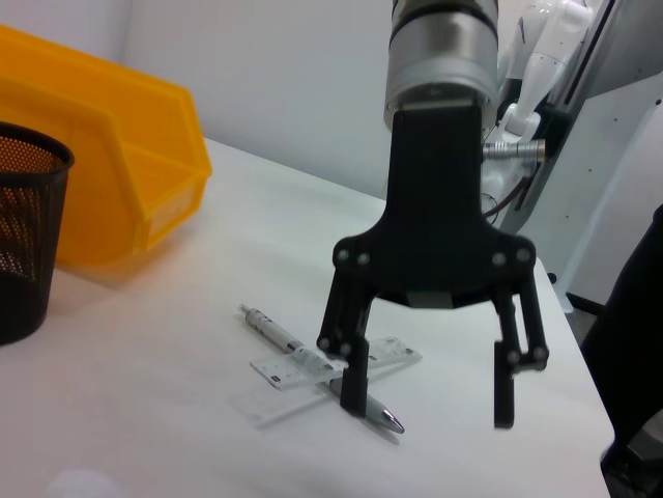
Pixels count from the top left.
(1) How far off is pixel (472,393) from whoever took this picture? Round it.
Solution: Approximately 46 cm.
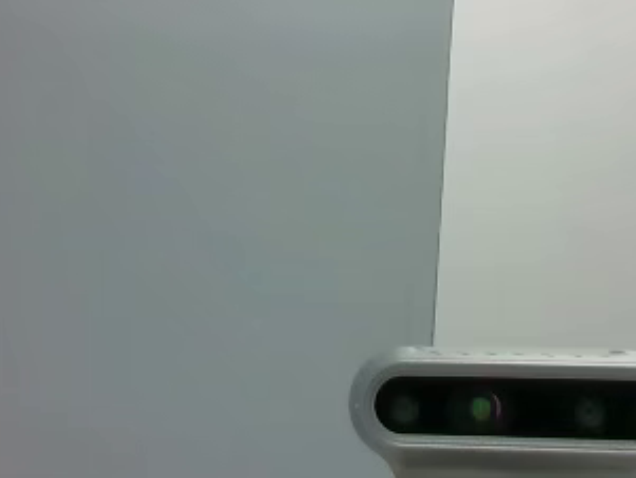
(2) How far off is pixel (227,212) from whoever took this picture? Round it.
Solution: Approximately 86 cm.
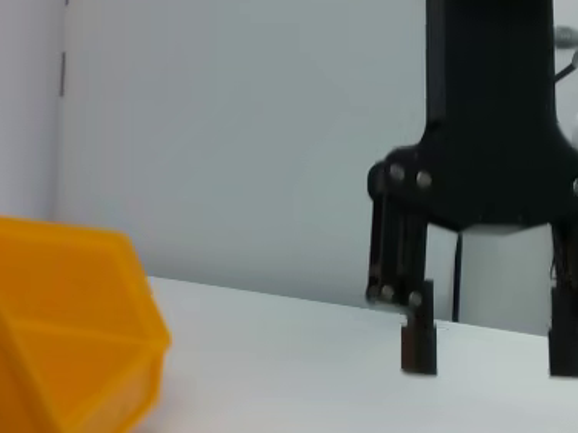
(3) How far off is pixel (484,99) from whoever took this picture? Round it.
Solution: Approximately 38 cm.
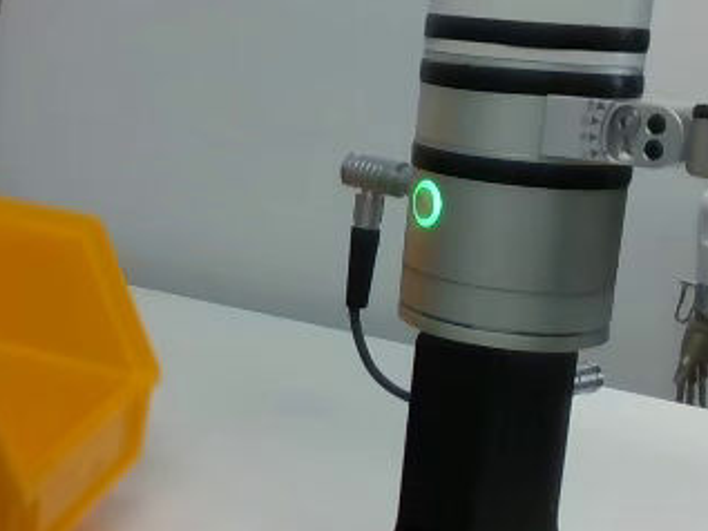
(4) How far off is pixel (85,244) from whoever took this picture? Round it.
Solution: Approximately 54 cm.
